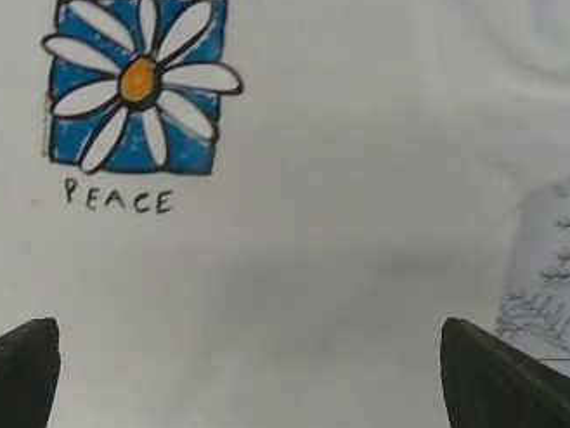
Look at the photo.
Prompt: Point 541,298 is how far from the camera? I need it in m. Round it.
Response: Approximately 0.25 m.

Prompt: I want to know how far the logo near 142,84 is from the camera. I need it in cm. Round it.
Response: Approximately 27 cm.

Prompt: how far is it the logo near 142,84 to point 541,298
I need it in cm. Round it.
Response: Approximately 17 cm.

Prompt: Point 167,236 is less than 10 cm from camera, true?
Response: No.

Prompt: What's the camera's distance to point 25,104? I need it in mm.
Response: Approximately 281 mm.

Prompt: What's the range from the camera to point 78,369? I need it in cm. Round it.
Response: Approximately 29 cm.

